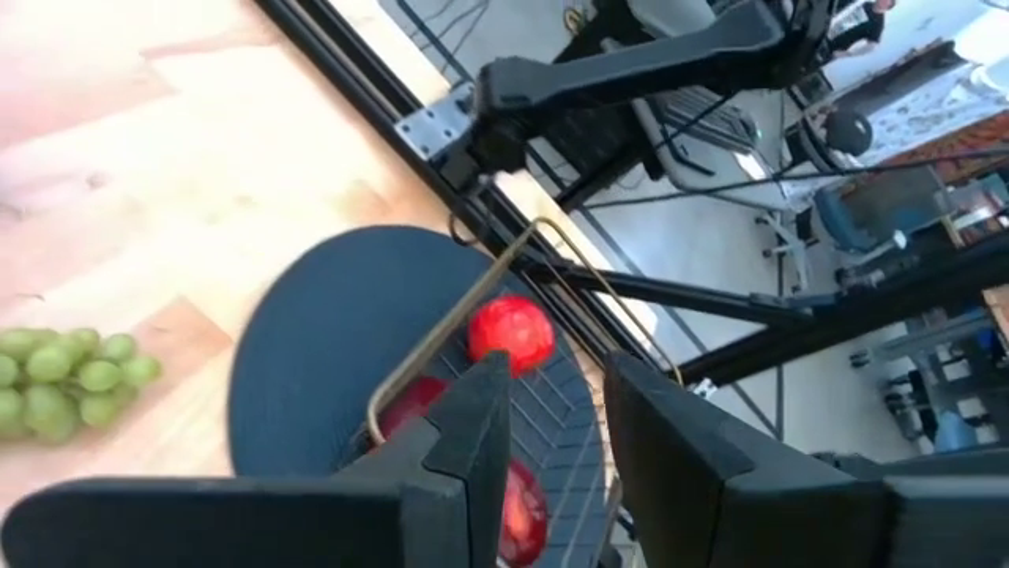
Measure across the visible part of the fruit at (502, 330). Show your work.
Real size ~ 7.9 cm
Endpoints: (472, 320), (552, 349)
Size in pixels = sqrt((552 - 472)**2 + (349 - 320)**2) = 85 px
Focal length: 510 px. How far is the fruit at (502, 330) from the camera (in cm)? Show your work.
Distance = focal length * real size / size in pixels = 510 * 7.9 / 85 = 47.4 cm
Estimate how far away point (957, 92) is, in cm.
422.0
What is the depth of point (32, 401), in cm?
25.8
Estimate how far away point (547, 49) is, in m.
2.895
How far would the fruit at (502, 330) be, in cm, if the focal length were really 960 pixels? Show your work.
Distance = focal length * real size / size in pixels = 960 * 7.9 / 85 = 89.2 cm
